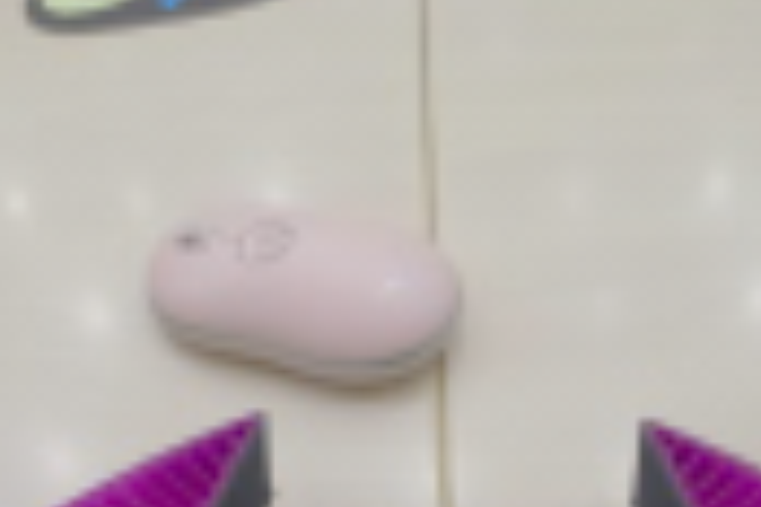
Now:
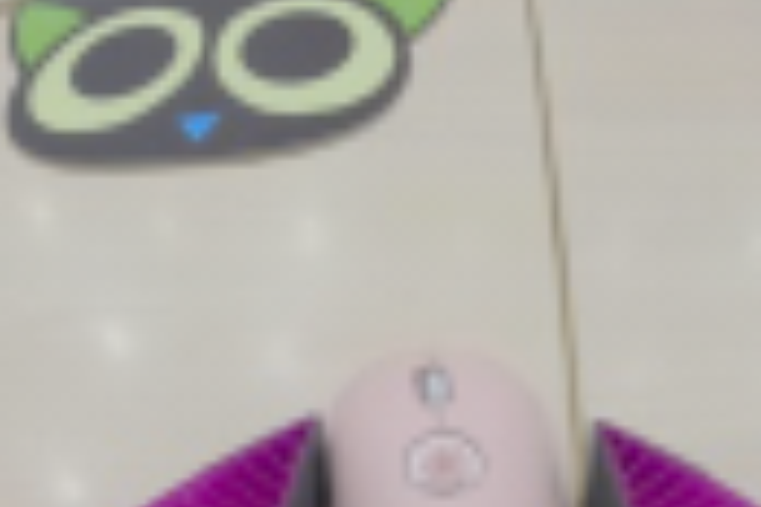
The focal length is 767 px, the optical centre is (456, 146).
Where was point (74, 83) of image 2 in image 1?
out of view
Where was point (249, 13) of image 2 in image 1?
out of view
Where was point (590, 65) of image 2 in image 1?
out of view
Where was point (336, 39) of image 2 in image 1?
out of view
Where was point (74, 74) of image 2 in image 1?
out of view
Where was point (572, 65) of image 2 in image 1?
out of view
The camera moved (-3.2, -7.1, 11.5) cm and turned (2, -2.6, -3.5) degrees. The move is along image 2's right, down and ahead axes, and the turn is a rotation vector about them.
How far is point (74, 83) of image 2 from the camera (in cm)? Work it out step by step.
In image 1: out of view, so can't triangulate
Depth ≈ 33.8 cm
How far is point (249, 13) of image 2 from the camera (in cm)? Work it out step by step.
In image 1: out of view, so can't triangulate
Depth ≈ 39.1 cm
